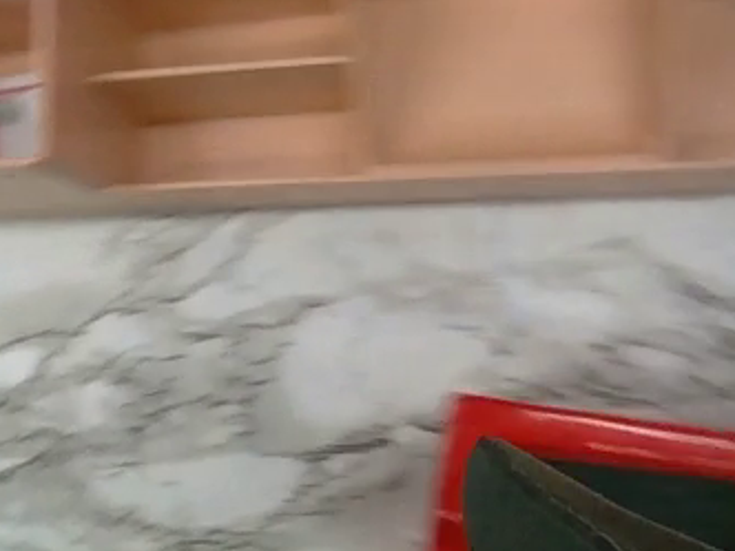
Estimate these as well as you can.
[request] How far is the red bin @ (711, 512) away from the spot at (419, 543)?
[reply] 8.6 cm
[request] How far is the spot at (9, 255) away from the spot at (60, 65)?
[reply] 11.2 cm
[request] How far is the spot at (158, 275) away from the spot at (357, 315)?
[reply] 7.0 cm
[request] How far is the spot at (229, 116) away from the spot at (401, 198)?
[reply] 6.1 cm
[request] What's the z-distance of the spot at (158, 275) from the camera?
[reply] 32.7 cm
